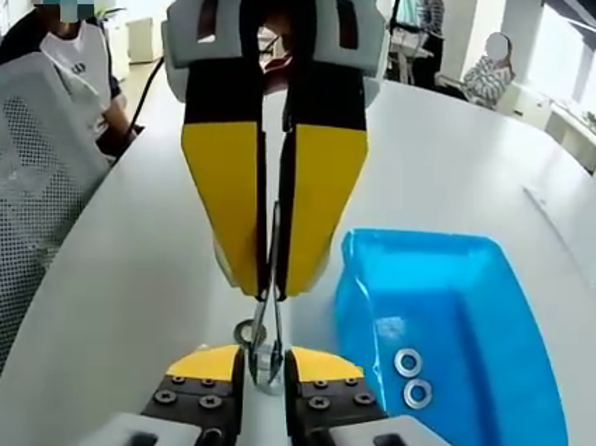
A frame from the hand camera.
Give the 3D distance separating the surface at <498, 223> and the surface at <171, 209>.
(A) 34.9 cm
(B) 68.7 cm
(A) 34.9 cm
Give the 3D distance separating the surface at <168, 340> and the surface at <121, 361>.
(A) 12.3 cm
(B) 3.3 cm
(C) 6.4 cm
(B) 3.3 cm
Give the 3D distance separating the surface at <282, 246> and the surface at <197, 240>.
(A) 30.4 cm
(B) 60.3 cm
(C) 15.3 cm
(C) 15.3 cm
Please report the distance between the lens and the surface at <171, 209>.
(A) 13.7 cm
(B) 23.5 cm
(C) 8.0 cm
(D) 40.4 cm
(B) 23.5 cm
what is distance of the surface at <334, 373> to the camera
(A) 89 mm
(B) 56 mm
(A) 89 mm
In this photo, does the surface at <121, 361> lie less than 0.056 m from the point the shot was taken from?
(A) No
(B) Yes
(A) No
